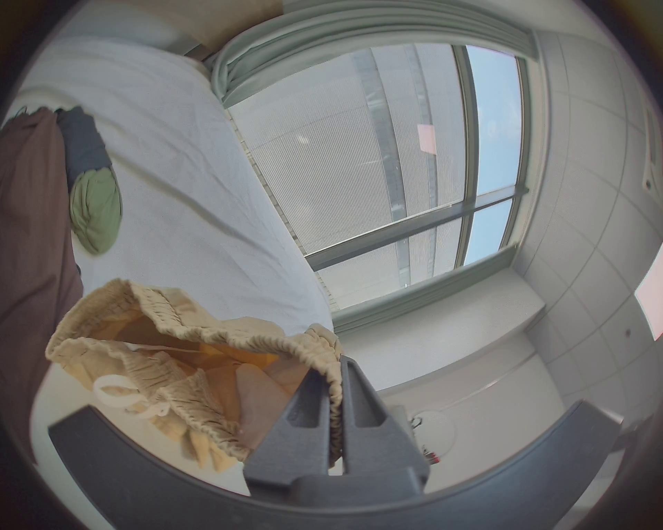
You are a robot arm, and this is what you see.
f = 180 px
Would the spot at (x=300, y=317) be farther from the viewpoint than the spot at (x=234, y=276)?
yes
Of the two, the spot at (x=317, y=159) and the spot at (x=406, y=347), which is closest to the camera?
spot at (x=317, y=159)
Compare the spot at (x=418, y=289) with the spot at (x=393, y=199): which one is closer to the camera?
spot at (x=393, y=199)
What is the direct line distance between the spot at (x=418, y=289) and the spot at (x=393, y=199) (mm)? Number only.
1037
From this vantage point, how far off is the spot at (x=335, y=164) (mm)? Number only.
1138
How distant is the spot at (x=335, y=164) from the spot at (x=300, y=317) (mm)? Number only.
1012
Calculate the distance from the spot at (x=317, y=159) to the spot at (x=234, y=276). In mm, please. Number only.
979
